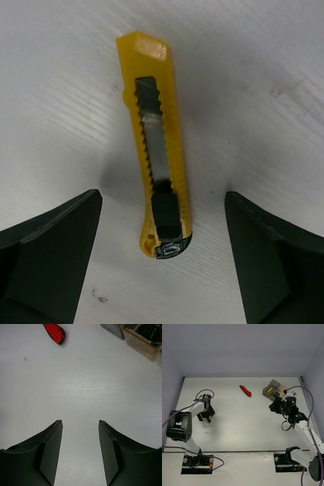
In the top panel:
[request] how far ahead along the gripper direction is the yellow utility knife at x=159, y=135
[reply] 1.2 centimetres.
